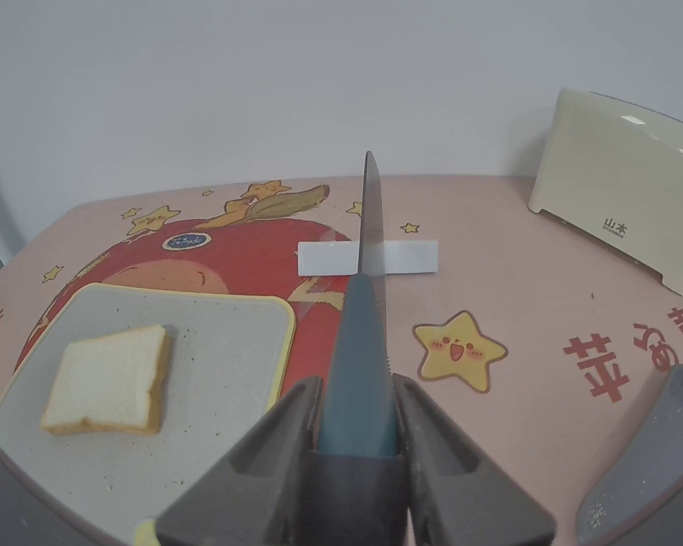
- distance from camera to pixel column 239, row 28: 26.0cm
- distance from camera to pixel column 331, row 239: 27.1cm
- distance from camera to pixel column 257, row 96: 32.6cm
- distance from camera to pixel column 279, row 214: 31.9cm
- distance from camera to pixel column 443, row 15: 23.6cm
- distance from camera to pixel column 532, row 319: 17.2cm
